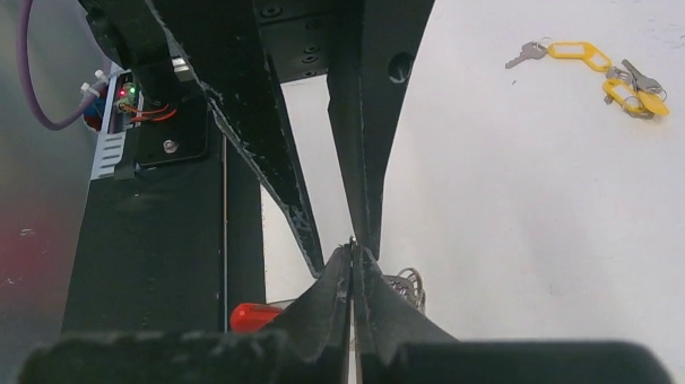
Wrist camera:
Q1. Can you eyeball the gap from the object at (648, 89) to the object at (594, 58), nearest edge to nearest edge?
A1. 0.9 cm.

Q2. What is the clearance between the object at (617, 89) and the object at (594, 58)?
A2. 1.4 cm.

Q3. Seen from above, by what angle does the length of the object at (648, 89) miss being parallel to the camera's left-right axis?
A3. 90 degrees.

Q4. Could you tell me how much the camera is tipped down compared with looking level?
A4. 57 degrees.

